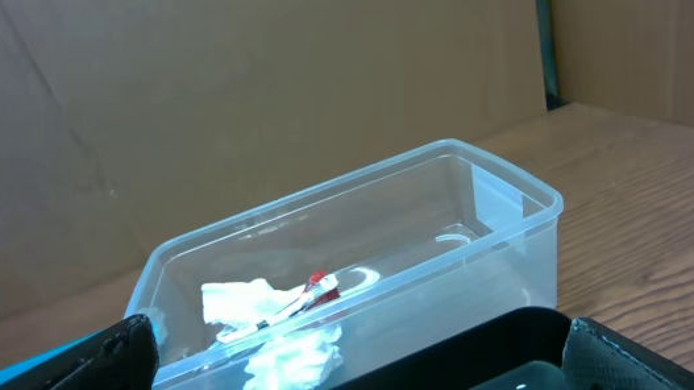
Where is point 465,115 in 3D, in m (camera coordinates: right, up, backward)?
(0.186, 0.125, -0.662)

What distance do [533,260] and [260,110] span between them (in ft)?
1.35

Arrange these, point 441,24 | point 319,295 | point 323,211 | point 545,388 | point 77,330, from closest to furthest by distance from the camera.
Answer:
point 545,388 → point 319,295 → point 323,211 → point 77,330 → point 441,24

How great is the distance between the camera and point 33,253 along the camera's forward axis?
0.57m

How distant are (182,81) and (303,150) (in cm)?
18.3

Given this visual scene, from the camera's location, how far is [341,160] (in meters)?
0.64

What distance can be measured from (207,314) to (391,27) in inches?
17.10

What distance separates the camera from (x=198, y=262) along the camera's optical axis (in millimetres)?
413

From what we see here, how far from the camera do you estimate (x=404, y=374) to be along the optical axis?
0.27m

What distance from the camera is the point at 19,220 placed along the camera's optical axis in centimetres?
55.6

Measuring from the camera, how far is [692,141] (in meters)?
0.48

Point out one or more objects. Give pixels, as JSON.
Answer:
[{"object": "clear tub", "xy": [494, 212]}]

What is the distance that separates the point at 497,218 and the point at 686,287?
0.15 m

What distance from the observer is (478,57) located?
2.074 feet

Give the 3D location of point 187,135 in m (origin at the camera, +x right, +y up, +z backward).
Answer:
(-0.211, 0.080, -0.569)

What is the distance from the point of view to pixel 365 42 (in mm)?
583

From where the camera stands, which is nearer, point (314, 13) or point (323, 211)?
point (323, 211)

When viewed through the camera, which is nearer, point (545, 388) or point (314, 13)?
point (545, 388)
